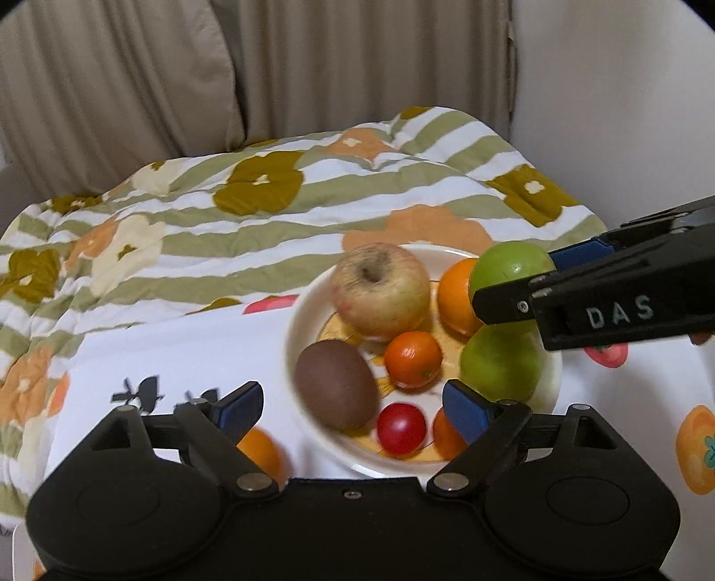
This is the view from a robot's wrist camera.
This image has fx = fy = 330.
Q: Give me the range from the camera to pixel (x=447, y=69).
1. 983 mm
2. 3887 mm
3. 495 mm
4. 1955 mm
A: 1. 983 mm
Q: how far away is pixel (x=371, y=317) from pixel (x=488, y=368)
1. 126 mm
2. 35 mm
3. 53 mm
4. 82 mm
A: 4. 82 mm
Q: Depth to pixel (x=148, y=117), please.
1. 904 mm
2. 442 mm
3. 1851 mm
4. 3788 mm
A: 1. 904 mm
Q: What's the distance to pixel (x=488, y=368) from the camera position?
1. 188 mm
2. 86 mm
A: 1. 188 mm
